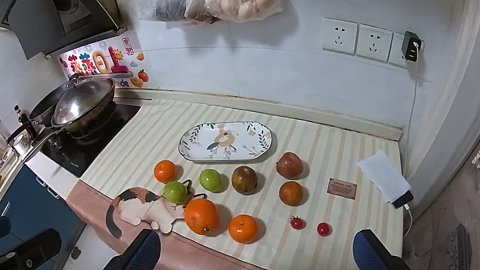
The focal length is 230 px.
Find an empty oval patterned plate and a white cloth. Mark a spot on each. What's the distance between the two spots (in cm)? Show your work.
Empty oval patterned plate: pixel (198, 154), depth ≈ 65.7 cm
White cloth: pixel (386, 178), depth ≈ 53.9 cm
Offset in the image plane ≈ 50.9 cm
Depth offset = 65.7 − 53.9 = 11.8 cm
Total distance = √(offset in the image plane² + depth offset²) = √(50.9² + 11.8²) = 52.2 cm
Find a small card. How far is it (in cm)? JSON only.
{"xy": [341, 188], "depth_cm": 55.1}
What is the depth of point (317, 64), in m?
0.58
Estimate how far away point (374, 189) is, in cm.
54.0
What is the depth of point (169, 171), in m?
0.58
